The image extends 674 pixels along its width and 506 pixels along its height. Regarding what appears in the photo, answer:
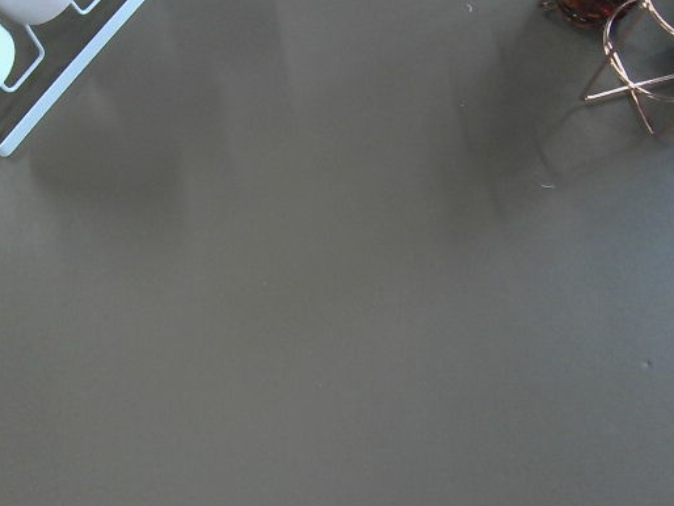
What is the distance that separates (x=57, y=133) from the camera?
1.547 feet

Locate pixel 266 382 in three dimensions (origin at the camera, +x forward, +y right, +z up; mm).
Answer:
(417, -48, -88)

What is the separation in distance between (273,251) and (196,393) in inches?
4.43

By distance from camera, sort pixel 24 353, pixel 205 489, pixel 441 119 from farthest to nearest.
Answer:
1. pixel 441 119
2. pixel 24 353
3. pixel 205 489

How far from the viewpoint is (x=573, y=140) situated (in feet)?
1.511

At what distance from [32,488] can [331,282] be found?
241mm

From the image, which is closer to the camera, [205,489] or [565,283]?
[205,489]

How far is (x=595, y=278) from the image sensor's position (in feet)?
1.417

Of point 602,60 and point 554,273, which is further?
point 602,60

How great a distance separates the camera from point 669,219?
442 millimetres

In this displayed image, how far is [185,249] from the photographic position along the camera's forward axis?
1.456 ft

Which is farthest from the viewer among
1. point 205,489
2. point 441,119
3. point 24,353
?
point 441,119

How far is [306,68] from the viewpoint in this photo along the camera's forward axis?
0.482 meters

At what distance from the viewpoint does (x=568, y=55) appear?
480mm

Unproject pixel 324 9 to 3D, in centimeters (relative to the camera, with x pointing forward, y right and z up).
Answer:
(49.6, -1.0, 19.9)

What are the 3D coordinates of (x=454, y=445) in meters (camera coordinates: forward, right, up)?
(0.404, 0.077, -0.127)

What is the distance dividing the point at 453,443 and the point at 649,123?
0.925 feet

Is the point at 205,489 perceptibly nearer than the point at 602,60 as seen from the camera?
Yes

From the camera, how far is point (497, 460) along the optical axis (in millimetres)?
401

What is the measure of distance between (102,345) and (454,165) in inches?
11.21

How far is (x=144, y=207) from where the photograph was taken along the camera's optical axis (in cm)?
45.3

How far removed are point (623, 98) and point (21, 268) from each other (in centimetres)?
46.9
